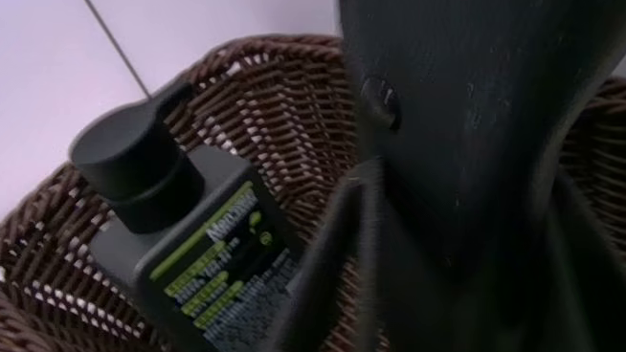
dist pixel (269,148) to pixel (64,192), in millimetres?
around 120 mm
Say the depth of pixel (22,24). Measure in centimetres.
around 48.3 cm
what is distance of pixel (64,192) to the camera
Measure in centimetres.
around 34.9 cm
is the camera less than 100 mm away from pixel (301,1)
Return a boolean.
false
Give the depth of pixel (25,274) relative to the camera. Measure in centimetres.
around 32.5 cm
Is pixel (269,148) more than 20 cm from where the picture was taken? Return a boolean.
true
